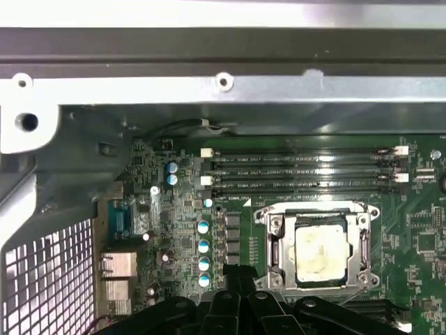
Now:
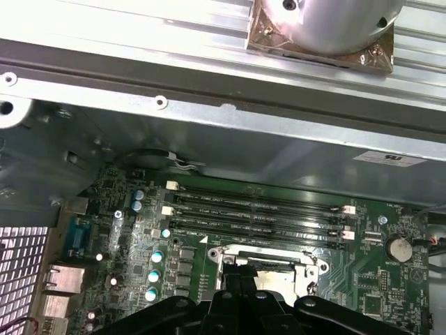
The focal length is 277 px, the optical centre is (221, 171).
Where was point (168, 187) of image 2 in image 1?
[202, 155]
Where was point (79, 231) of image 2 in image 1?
[119, 214]
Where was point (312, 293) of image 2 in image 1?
[364, 240]
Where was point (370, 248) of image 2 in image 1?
[422, 186]
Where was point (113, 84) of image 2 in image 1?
[158, 66]
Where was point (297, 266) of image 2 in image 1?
[347, 216]
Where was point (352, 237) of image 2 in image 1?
[406, 180]
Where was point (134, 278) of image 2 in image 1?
[183, 250]
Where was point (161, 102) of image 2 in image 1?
[225, 82]
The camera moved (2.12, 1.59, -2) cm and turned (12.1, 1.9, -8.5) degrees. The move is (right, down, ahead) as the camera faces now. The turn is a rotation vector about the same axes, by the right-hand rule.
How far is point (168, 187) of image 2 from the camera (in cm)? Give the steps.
Same point in image 1: (202, 155)
Lens distortion: small
With the camera's turn undone = (202, 155) rotated by (-12.1, -1.9, 8.5) degrees = (191, 210)
Parallax in x = 191 − 168 = 23 px
Pixels from centre = 191 − 221 = -30 px
Depth = (focal length × move right − pixels from centre × move ahead) / parallax = (277 × 2.12 − (-30) × (-2)) / 23 = (587.24 − 60) / 23 = 527.24 / 23 = 22.9 cm
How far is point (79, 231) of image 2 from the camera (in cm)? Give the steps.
Same point in image 1: (119, 214)
Lens distortion: small
With the camera's turn undone = (119, 214) rotated by (-12.1, -1.9, 8.5) degrees = (93, 260)
Parallax in y = 260 − 231 = 29 px
Pixels from centre = 260 − 171 = 89 px
Depth = (focal length × move down − pixels from centre × move ahead) / parallax = (277 × 1.59 − 89 × (-2)) / 29 = (440.43 − (-178)) / 29 = 618.43 / 29 = 21.3 cm
